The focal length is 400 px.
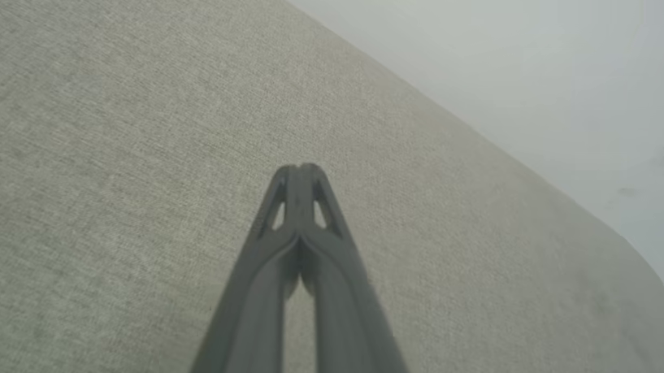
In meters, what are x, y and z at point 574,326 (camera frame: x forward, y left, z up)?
(0.342, -0.196, -0.113)

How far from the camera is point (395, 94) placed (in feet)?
1.345

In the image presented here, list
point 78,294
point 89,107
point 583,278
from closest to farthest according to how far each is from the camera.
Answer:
point 78,294
point 89,107
point 583,278

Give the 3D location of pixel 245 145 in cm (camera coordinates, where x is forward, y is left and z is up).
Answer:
(23.3, 5.2, 2.5)

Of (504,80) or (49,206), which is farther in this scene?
(504,80)

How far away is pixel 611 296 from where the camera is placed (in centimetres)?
42.6

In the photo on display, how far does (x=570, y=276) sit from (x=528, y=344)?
0.134 m

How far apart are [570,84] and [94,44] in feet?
2.251

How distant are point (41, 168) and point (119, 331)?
74 mm

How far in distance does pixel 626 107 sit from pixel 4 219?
82.6 centimetres

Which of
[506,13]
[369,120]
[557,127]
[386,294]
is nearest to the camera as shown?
[386,294]

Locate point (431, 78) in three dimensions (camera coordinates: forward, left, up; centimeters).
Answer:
(65.6, -16.3, 18.0)

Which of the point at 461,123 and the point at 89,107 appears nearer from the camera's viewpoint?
the point at 89,107

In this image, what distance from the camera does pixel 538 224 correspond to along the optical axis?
418 mm

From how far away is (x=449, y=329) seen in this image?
251mm

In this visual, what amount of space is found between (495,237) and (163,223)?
0.272 metres

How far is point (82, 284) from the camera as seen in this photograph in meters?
0.148

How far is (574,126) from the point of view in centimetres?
70.4

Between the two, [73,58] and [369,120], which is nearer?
[73,58]

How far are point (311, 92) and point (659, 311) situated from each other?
50.0 centimetres

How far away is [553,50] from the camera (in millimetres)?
612

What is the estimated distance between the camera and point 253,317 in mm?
67

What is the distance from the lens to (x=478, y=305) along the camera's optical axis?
0.281 meters
